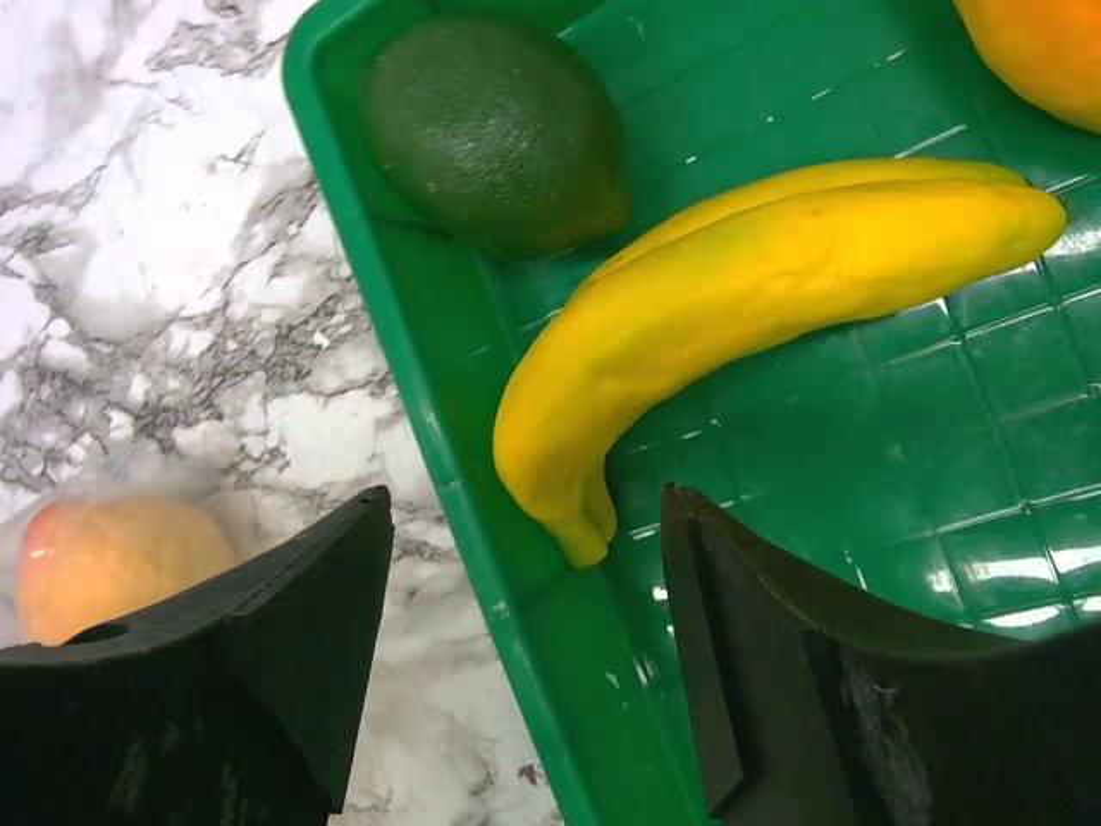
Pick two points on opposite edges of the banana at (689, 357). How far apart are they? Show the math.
Physical size ≈ 13.2 cm
Edge pixels: (505, 486), (944, 180)
Size in pixels = sqrt((944 - 505)^2 + (486 - 180)^2) = 535 px
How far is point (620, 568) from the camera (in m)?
0.241
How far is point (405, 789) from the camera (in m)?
0.291
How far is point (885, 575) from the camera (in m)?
0.211
